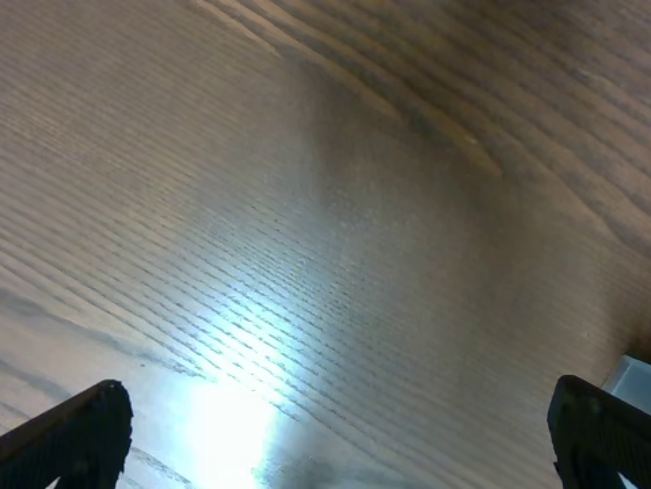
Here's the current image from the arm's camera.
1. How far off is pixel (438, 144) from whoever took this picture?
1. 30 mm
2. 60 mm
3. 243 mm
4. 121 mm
3. 243 mm
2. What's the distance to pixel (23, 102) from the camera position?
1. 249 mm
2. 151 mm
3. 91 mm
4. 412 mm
1. 249 mm
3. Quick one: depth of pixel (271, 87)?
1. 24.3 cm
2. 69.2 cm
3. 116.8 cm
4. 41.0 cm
1. 24.3 cm
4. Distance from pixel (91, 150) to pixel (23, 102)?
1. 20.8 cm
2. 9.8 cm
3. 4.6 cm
3. 4.6 cm
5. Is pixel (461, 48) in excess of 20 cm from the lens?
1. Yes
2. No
1. Yes
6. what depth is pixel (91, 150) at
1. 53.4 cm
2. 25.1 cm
2. 25.1 cm
